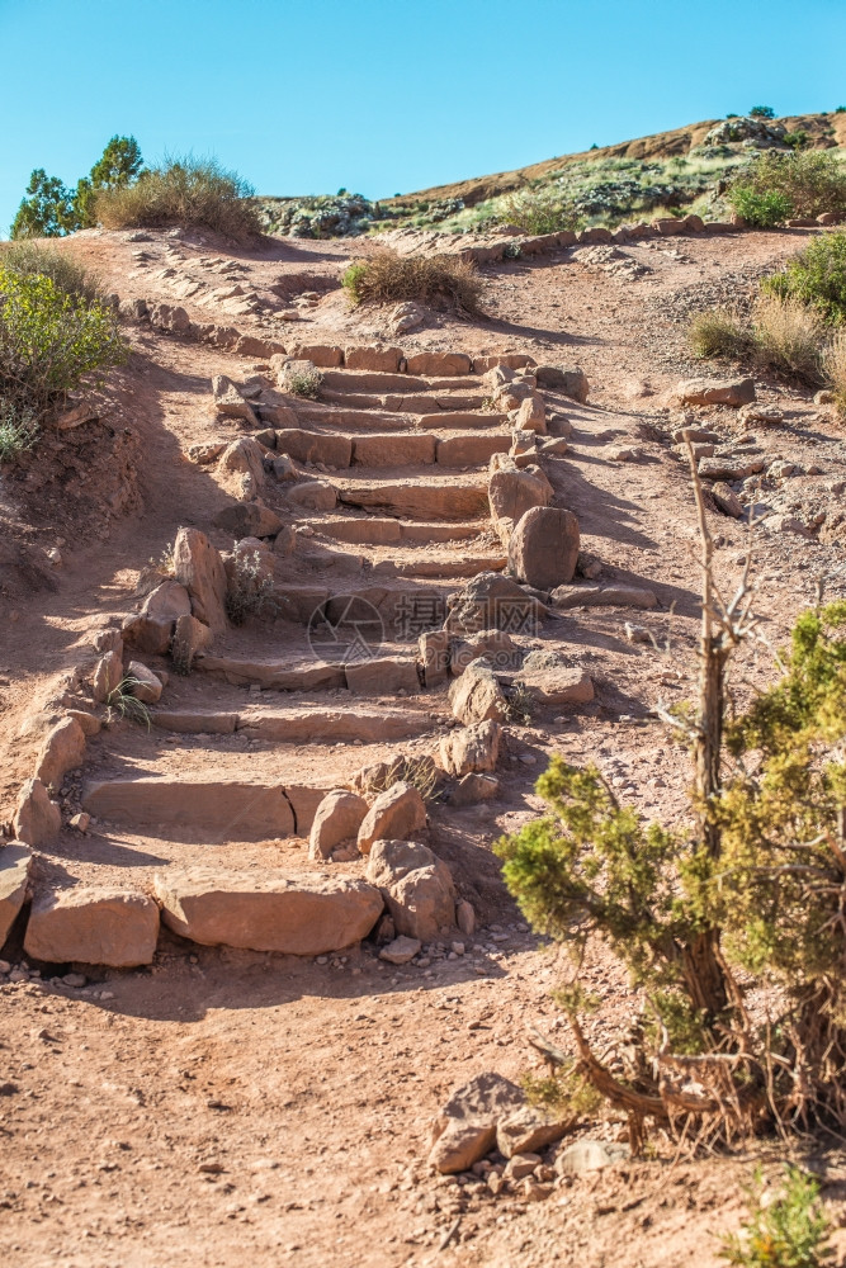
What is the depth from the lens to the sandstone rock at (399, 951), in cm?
443.0
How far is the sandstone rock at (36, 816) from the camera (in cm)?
491.8
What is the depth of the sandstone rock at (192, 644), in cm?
662.5
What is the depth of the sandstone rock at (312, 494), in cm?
892.2
